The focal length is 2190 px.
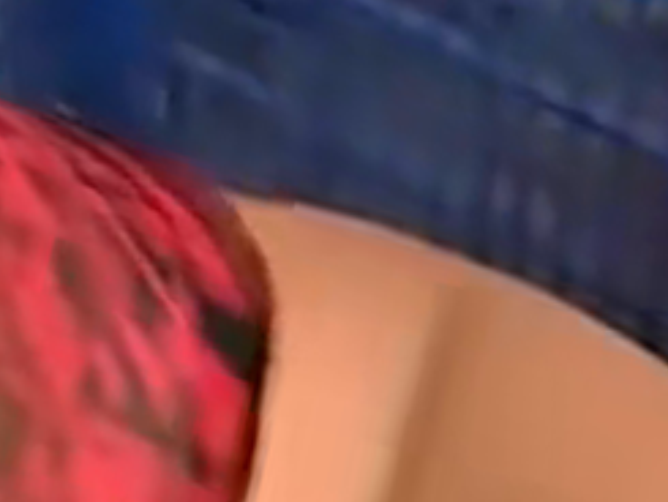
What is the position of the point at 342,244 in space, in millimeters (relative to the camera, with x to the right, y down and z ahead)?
(1, -1, 364)

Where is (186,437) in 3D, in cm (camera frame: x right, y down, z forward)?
(-2.0, 2.5, 29.6)

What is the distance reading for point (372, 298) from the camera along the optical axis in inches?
14.15

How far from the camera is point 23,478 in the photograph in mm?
280

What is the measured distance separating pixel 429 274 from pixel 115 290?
7.9 cm

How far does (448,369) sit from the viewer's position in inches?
13.66

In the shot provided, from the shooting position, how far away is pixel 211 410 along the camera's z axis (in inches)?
11.75

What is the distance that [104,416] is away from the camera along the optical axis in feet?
0.947

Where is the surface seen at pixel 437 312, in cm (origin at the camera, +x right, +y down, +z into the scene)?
(1.7, 1.0, 35.7)

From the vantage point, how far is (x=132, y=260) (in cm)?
30.2

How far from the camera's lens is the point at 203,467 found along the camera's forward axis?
0.298m

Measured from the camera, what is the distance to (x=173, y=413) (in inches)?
11.66

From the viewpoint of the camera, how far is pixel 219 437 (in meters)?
0.299
